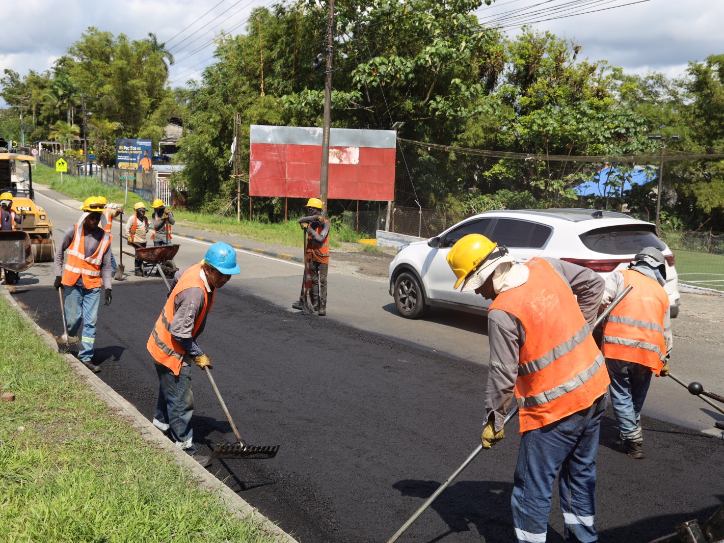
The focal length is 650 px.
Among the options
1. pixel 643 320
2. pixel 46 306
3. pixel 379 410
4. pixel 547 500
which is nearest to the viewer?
pixel 547 500

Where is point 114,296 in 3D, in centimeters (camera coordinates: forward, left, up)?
(1125, 431, -44)

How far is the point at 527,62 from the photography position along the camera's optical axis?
93.6 feet

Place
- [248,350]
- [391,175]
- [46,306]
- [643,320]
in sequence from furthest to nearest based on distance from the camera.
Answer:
[391,175] > [46,306] > [248,350] > [643,320]

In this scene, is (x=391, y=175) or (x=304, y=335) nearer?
(x=304, y=335)

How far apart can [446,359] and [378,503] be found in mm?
3699

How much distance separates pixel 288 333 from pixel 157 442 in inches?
169

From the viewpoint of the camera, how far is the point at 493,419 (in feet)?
10.4

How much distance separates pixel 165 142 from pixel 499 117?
41.4 m

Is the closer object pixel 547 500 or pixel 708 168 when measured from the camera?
pixel 547 500

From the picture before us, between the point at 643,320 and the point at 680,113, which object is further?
the point at 680,113

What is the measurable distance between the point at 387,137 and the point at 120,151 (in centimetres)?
2652

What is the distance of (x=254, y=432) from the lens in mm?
5176

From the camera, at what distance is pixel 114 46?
66.7 metres

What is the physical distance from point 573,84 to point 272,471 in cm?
2708

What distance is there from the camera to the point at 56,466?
13.2 feet

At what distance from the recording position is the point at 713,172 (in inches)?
1082

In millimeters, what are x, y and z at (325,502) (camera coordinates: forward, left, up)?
(4068, 231, -1454)

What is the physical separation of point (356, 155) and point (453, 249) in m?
21.0

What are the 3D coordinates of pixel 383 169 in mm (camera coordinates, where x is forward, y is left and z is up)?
(23961, -810, 3784)

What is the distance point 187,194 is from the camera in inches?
1387

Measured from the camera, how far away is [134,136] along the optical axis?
63.7 meters

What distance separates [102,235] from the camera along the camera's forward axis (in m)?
7.27
